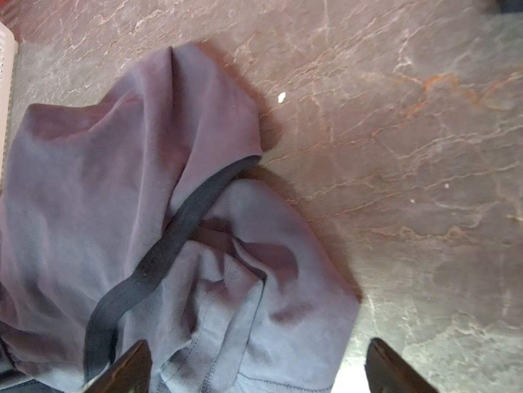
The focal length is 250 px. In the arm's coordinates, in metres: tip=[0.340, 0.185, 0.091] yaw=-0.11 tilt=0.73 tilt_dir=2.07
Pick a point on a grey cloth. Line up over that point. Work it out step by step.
Grey cloth: pixel (246, 319)
Going straight down, the gripper lands at: (303, 316)
Error right in the picture ≈ -0.036 m
Error up in the picture ≈ -0.004 m
Picture right, in the arm's axes = (cos(yaw), sin(yaw)) = (cos(-0.11), sin(-0.11)) = (0.994, -0.110)
Picture up, in the arm's axes = (-sin(yaw), cos(yaw)) = (0.110, 0.994)
Move = error right · picture right + error up · picture up = -0.036 · (0.994, -0.110) + (-0.004) · (0.110, 0.994) = (-0.036, 0.000) m
Target = tip + move = (0.340, 0.185) + (-0.036, 0.000) = (0.304, 0.185) m
Length of the move = √((-0.036)² + 0.000²) = 0.036 m
Lined up before the move (within 0.02 m)? 0.036 ≥ 0.02, so no
